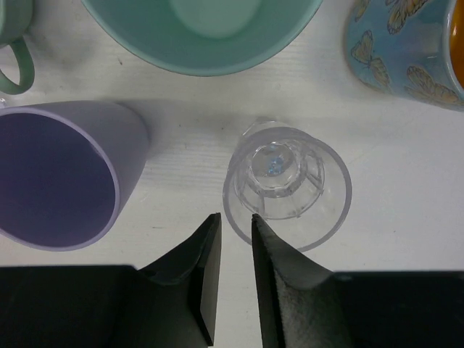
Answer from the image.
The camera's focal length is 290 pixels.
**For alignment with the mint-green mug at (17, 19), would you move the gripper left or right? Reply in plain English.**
Confirmed: left.

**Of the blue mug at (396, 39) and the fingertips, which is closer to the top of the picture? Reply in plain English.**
The blue mug at (396, 39) is nearer the top of the picture than the fingertips.

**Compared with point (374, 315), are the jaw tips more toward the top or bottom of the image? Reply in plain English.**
The jaw tips are nearer the top of the image than point (374, 315).

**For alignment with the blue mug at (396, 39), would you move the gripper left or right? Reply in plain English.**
Confirmed: right.

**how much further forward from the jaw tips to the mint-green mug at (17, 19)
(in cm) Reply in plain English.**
About 10.1 centimeters along the axis.

